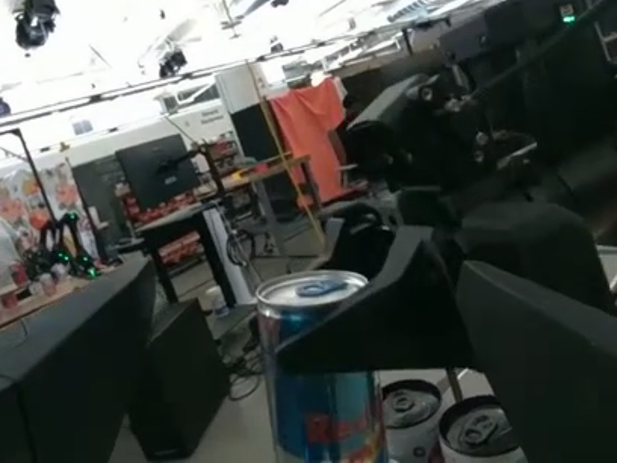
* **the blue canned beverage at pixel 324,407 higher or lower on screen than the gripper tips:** Lower.
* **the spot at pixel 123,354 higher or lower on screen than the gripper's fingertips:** Lower.
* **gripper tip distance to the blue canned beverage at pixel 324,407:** 115 mm.
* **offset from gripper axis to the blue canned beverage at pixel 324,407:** 15 mm right, 95 mm down.
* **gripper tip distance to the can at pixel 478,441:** 237 mm.
